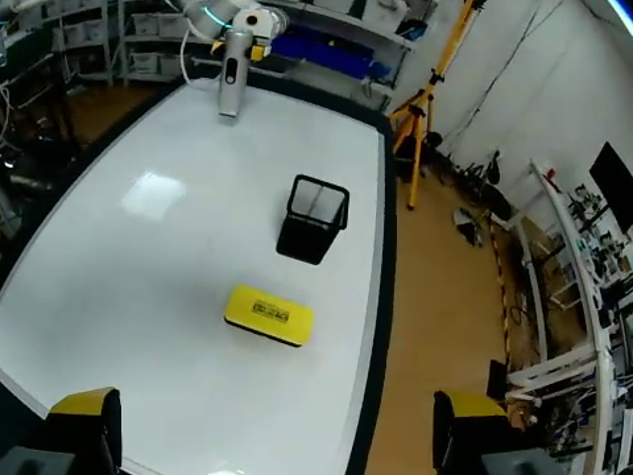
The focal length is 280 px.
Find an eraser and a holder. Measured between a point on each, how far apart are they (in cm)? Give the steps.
Eraser: pixel (267, 314), depth ≈ 34.3 cm
Holder: pixel (311, 221), depth ≈ 33.9 cm
Offset across the image ≈ 12.9 cm
Depth offset = 34.3 - 33.9 = 0.4 cm
Straight-line distance = √(offset across the image² + depth offset²) = √(12.9² + 0.4²) = 12.9 cm
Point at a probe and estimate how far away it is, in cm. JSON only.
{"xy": [228, 87], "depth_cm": 44.1}
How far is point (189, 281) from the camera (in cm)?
37.2
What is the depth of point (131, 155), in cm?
47.0
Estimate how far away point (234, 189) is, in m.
0.467
